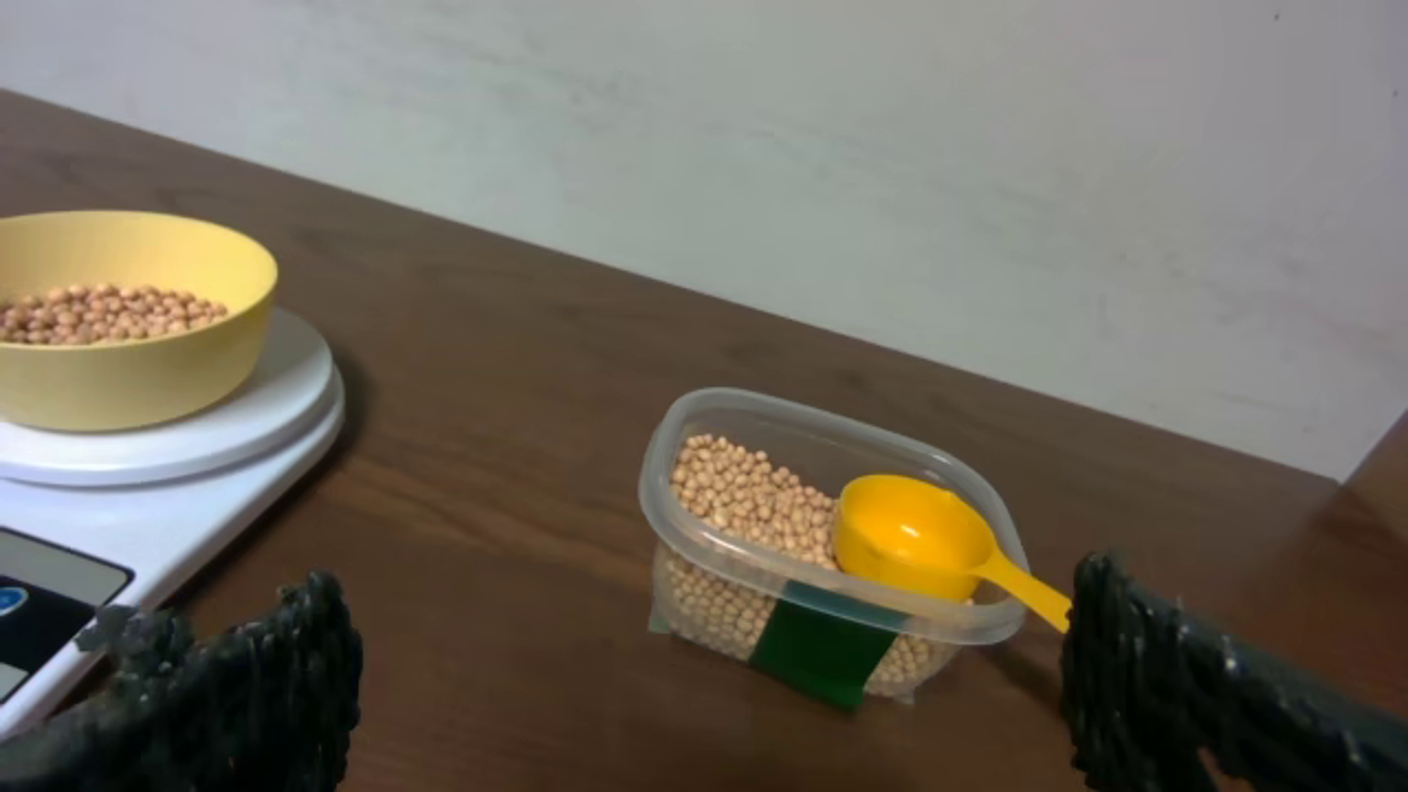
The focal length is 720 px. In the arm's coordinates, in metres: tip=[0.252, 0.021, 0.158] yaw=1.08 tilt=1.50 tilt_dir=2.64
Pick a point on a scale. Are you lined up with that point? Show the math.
Scale: at (199, 438)
Spot straight below the gripper: below the image
Error right in the image: about -0.176 m
Error up in the image: about 0.168 m
Image right, in the arm's axes = (cos(yaw), sin(yaw)) = (cos(1.08), sin(1.08)) = (0.471, 0.882)
Image up, in the arm's axes = (-sin(yaw), cos(yaw)) = (-0.882, 0.471)
Move = error right * image right + error up * image up = -0.176 * (0.471, 0.882) + 0.168 * (-0.882, 0.471) = (-0.231, -0.076) m
New position = tip + move = (0.252, 0.021) + (-0.231, -0.076) = (0.021, -0.055) m
Length of the move = sqrt((-0.231)^2 + (-0.076)^2) = 0.243 m
Lined up (within 0.02 m)? 0.243 >= 0.02, so no
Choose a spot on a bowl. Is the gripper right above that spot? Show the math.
Bowl: at (111, 364)
Spot straight below the gripper: below the image
Error right in the image: about -0.191 m
Error up in the image: about 0.150 m
Image right, in the arm's axes = (cos(yaw), sin(yaw)) = (cos(1.08), sin(1.08)) = (0.471, 0.882)
Image up, in the arm's axes = (-sin(yaw), cos(yaw)) = (-0.882, 0.471)
Move = error right * image right + error up * image up = -0.191 * (0.471, 0.882) + 0.150 * (-0.882, 0.471) = (-0.222, -0.098) m
New position = tip + move = (0.252, 0.021) + (-0.222, -0.098) = (0.030, -0.077) m
Length of the move = sqrt((-0.222)^2 + (-0.098)^2) = 0.243 m
Lined up (within 0.02 m)? 0.243 >= 0.02, so no
